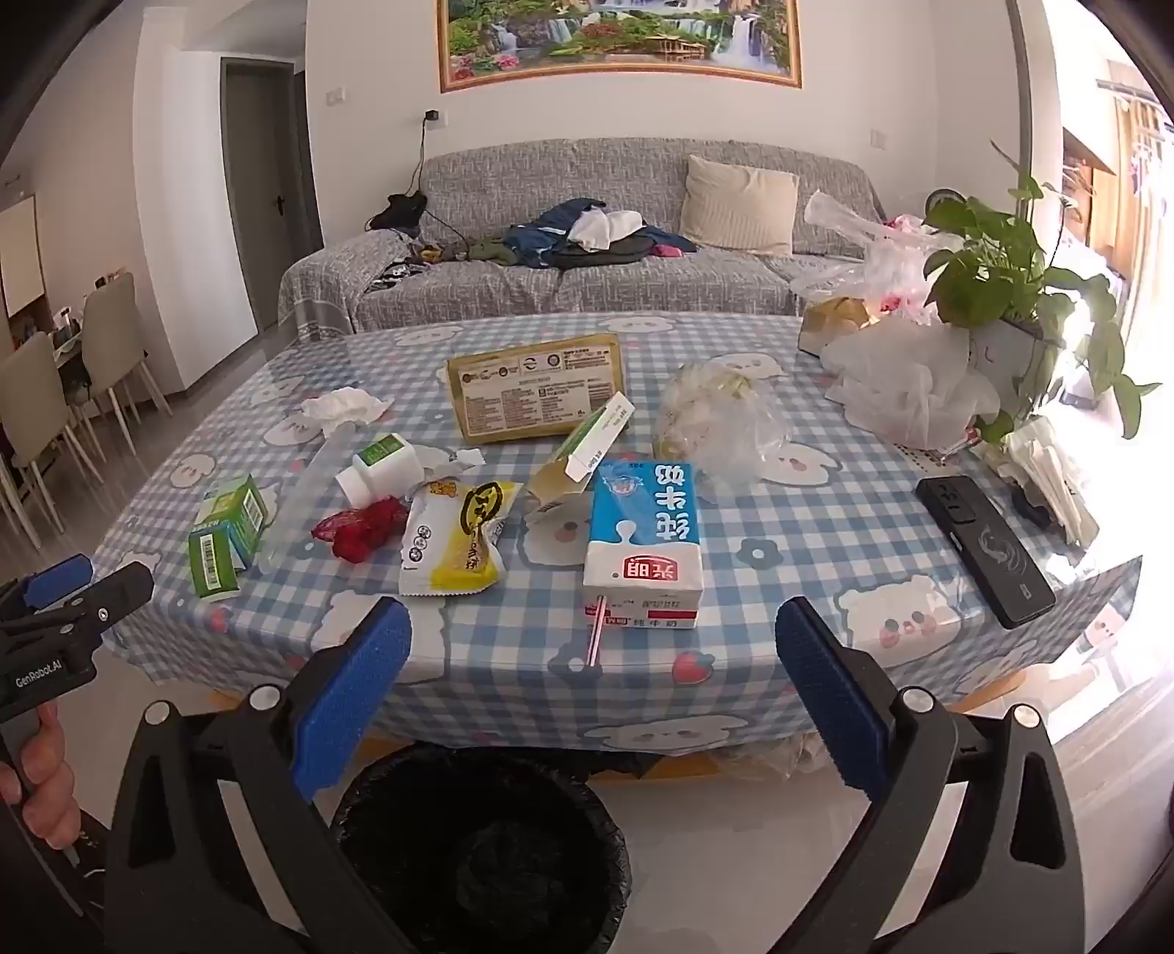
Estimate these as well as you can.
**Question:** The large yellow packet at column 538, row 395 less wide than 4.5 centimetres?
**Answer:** No.

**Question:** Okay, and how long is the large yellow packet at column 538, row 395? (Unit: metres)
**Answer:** Around 0.157 metres.

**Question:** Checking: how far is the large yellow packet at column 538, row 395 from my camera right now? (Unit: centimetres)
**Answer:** Around 39.1 centimetres.

